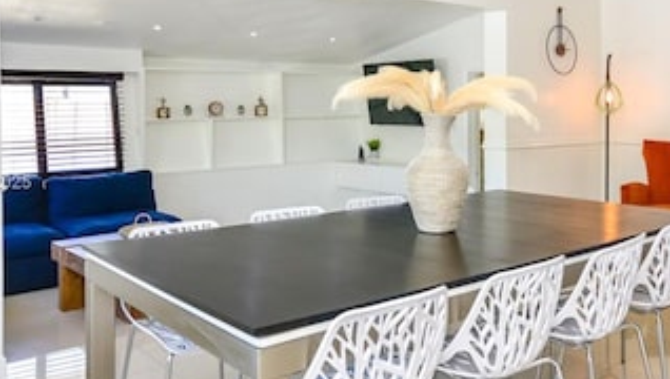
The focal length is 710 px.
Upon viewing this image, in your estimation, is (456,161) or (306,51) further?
(306,51)

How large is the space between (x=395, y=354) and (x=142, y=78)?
5391 mm

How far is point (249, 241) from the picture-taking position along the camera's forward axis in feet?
9.07

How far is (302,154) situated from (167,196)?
1.62 m

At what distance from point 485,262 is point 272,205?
559 centimetres

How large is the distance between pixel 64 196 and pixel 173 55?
1861mm

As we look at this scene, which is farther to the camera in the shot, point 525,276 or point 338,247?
point 338,247

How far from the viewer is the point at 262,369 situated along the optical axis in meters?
1.71

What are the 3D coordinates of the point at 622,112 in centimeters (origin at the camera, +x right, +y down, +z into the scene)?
(265, -71, 628)

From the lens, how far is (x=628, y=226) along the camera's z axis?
9.62 feet

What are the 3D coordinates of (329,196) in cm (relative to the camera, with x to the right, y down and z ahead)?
(-4, 8, 814)

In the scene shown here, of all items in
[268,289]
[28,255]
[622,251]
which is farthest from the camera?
[28,255]

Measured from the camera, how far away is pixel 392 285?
2.04 meters

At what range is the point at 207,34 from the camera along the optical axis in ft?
21.4

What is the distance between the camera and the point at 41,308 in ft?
16.3

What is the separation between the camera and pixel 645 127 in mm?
6102

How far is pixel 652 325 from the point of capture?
406cm

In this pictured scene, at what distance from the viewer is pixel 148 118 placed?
7113mm

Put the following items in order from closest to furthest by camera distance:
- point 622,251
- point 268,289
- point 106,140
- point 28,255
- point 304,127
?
point 268,289 < point 622,251 < point 28,255 < point 106,140 < point 304,127

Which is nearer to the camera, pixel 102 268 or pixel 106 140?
pixel 102 268

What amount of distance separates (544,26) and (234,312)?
4.75 meters

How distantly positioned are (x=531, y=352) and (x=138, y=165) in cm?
531

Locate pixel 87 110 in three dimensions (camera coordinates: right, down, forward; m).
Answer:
(-2.17, -0.71, 6.77)
